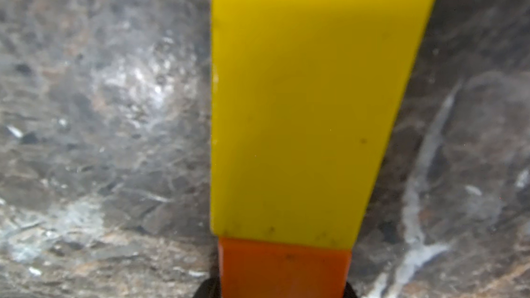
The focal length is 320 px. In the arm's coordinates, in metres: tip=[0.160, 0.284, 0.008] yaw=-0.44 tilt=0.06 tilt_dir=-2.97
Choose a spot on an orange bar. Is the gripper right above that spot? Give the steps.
Orange bar: at (284, 284)
Spot straight below the gripper: (274, 288)
Offset right in the image ≈ 0.003 m
Offset up in the image ≈ 0.022 m
Image right, in the arm's axes = (cos(yaw), sin(yaw)) = (cos(-0.44), sin(-0.44)) = (0.905, -0.426)
Image up, in the arm's axes = (-sin(yaw), cos(yaw)) = (0.426, 0.905)
Move = offset right * image right + offset up * image up = 0.003 * (0.905, -0.426) + 0.022 * (0.426, 0.905) = (0.012, 0.019) m
New position = tip + move = (0.160, 0.284) + (0.012, 0.019) = (0.172, 0.303) m
Length of the move = sqrt(0.012^2 + 0.019^2) = 0.022 m
Lined up (within 0.02 m)? 0.022 >= 0.02, so no
